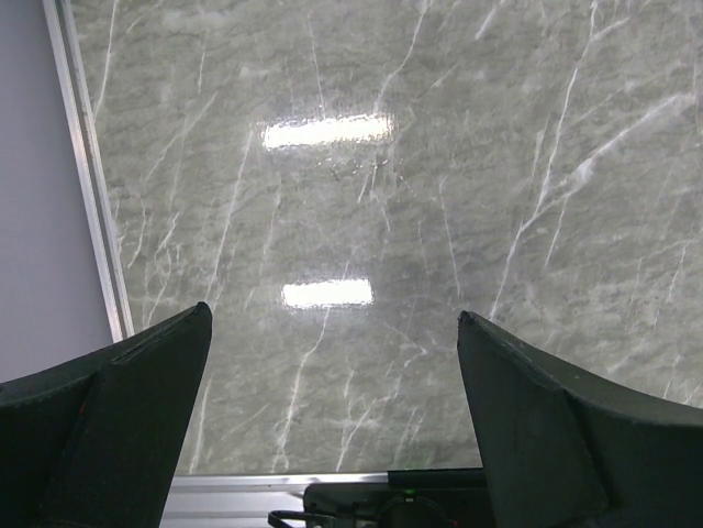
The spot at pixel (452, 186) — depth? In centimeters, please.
34.3
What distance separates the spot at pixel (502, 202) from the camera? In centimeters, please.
34.3
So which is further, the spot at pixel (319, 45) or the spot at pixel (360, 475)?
spot at pixel (360, 475)
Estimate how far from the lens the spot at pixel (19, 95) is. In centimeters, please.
33.9
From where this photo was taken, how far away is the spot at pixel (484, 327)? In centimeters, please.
12.1
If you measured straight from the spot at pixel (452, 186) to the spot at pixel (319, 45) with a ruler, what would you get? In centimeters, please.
14.9
